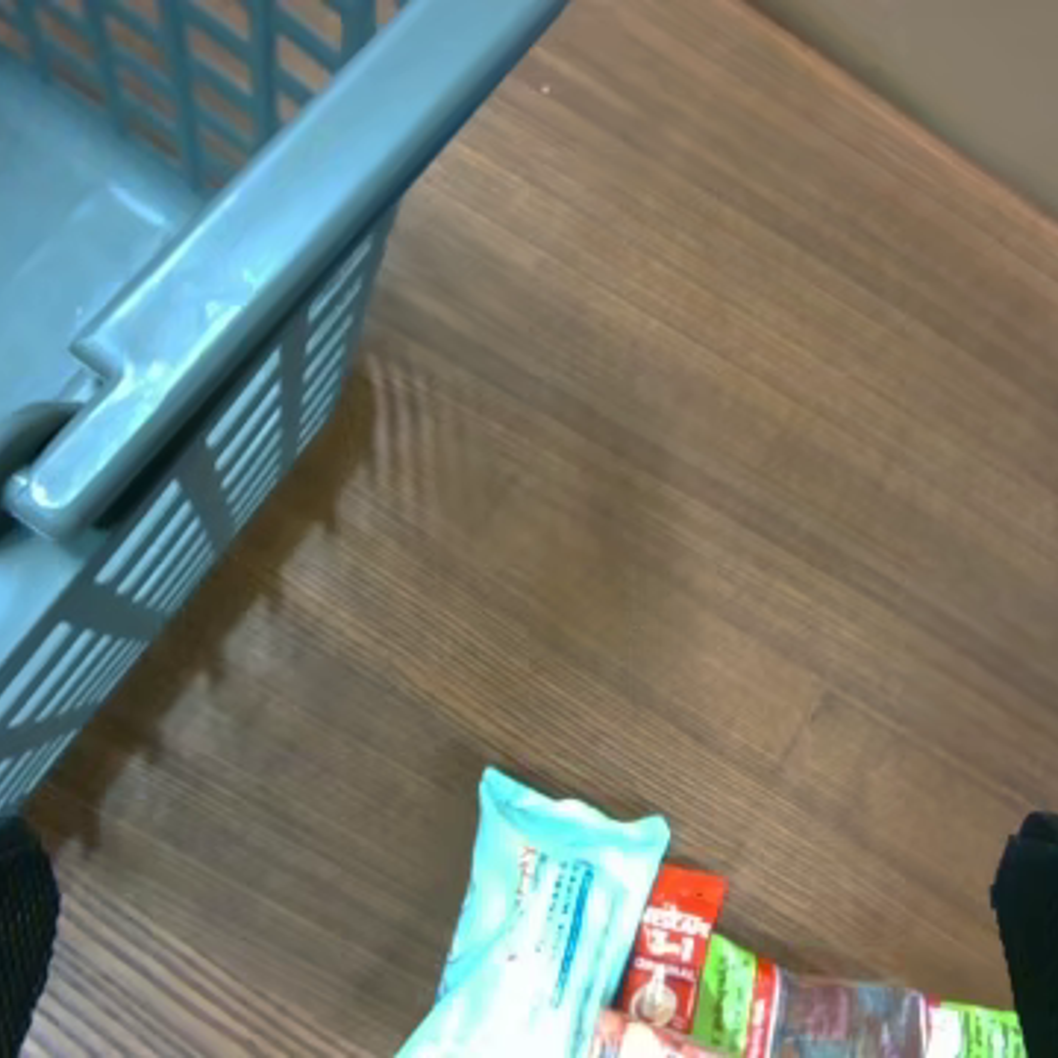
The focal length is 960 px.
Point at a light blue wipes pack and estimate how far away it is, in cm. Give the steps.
Location: (565, 865)
Edge pixels: (463, 916), (623, 964)
Span in the image = sqrt((623 - 463)**2 + (964 - 916)**2) = 167 px
True span ~ 6.5 cm
Distance from the camera = focal length * true span / span in the image = 960 * 6.5 / 167 = 37.4 cm
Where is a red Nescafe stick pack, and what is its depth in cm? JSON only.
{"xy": [689, 891], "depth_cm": 38.4}
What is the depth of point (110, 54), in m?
0.33
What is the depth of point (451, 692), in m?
0.39
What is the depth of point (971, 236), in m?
0.48
